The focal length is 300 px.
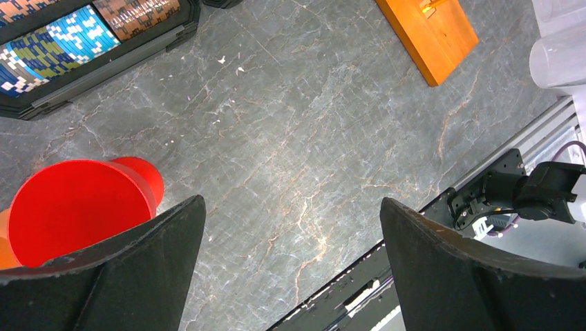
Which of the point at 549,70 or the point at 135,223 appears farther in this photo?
the point at 549,70

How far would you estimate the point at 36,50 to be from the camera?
0.829 feet

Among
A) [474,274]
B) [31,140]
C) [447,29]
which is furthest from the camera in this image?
[447,29]

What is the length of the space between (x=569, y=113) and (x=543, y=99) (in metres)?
0.091

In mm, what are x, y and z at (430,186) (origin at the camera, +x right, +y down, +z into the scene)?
(230, 35, 514)

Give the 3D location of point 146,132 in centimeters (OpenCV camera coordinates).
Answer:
(-17.7, -4.0, 34.7)

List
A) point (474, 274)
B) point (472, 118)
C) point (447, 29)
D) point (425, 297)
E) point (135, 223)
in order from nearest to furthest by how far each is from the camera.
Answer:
point (474, 274), point (425, 297), point (135, 223), point (447, 29), point (472, 118)

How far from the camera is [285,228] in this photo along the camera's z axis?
0.421 meters

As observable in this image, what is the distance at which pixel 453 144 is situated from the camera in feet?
1.728

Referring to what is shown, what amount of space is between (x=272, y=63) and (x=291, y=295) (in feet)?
1.078

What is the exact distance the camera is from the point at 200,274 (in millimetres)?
383

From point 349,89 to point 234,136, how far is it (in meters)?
0.183

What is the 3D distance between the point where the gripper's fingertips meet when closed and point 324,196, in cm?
29.5

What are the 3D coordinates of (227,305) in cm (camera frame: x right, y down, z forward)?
(-9.5, 18.7, 39.9)

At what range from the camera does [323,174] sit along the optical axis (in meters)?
0.437

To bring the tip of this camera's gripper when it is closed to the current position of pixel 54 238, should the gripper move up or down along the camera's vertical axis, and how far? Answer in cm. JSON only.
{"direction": "down", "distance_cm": 3.0}

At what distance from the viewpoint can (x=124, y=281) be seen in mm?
78

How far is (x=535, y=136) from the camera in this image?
1.992ft

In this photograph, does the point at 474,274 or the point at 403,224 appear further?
the point at 403,224

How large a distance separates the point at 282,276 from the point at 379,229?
0.173m

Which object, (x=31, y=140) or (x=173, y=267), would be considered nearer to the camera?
(x=173, y=267)

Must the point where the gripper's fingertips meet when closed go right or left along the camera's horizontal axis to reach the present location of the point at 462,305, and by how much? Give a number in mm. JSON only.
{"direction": "right", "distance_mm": 44}

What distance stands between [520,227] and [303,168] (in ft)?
1.644

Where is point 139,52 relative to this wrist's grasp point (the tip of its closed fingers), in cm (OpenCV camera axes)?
(-15.8, -13.3, 14.9)

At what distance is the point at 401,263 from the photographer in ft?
0.392

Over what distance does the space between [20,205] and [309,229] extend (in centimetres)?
32.2

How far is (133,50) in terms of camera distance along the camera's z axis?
11.59 inches
